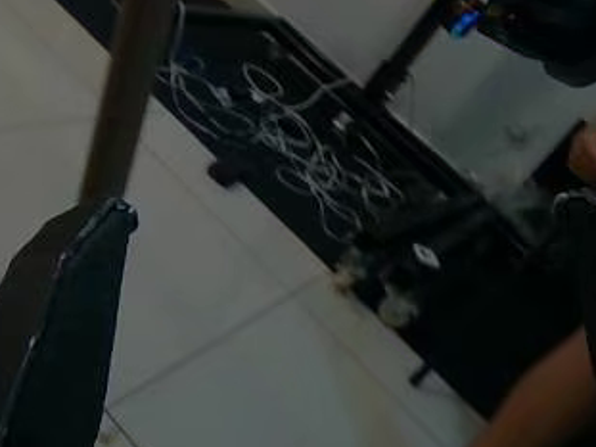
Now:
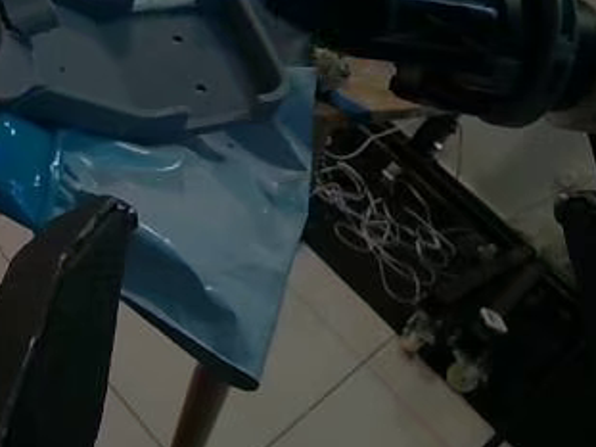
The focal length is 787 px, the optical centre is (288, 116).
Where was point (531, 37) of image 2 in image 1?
moved
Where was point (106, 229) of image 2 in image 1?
on the gripper
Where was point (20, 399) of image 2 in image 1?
on the gripper
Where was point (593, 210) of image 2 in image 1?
on the gripper
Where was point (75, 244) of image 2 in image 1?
on the gripper
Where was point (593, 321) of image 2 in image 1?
on the gripper
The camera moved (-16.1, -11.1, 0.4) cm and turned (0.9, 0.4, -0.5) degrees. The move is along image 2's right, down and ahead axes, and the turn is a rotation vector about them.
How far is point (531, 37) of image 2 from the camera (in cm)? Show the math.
Same point in image 1: it moved, so can't triangulate
Estimated depth ≈ 30.3 cm
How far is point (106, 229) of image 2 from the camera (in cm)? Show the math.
Same point in image 1: it moves with the camera, so can't triangulate
Estimated depth ≈ 9.7 cm
